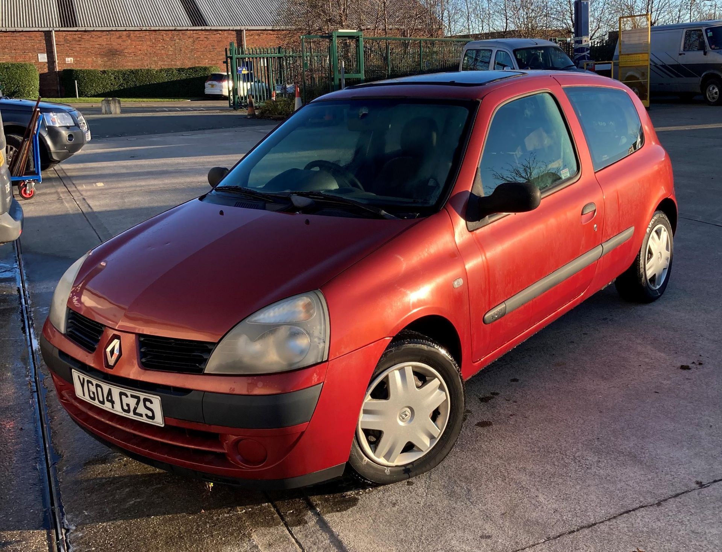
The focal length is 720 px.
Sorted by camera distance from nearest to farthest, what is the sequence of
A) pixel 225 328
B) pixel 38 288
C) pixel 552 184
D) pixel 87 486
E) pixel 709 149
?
pixel 225 328 < pixel 87 486 < pixel 552 184 < pixel 38 288 < pixel 709 149

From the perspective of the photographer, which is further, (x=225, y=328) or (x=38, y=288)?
(x=38, y=288)

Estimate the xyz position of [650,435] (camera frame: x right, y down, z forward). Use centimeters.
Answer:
(132, 73, 327)

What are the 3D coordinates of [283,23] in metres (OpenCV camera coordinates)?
(-3.08, -10.04, 28.50)

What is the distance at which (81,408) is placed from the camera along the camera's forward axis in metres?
2.93

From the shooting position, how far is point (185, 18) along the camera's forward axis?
41.8m

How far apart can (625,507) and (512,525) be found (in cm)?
46

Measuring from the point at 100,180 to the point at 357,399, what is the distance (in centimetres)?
901

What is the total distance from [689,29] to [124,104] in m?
23.1

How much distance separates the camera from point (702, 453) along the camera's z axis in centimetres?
309

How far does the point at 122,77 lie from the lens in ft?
126

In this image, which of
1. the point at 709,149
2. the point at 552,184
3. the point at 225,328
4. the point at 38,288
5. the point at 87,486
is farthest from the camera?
the point at 709,149

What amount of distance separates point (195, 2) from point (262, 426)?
45245 mm

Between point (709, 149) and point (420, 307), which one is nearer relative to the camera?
point (420, 307)

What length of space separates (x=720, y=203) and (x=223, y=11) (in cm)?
4037

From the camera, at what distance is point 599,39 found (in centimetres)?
3109

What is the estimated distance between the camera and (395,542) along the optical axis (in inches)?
103

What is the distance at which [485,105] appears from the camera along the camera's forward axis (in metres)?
3.53

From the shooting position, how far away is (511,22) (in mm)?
30328

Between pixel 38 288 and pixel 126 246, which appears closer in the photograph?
pixel 126 246

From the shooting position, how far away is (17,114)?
398 inches

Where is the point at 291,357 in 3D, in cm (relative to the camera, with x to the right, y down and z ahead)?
(-24, 29, 251)

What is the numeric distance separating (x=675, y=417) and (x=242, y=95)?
24.7m
